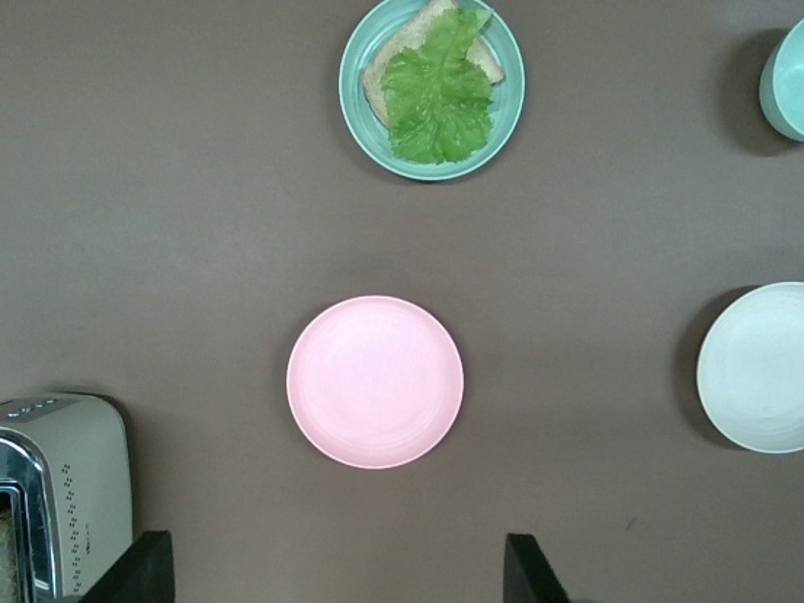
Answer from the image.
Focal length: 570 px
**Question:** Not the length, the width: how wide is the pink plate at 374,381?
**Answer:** I'd put it at 7.9 inches.

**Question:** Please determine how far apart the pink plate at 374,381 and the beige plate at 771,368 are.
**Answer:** 18.1 inches

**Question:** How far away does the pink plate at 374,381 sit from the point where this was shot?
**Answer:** I'd say 25.9 inches.

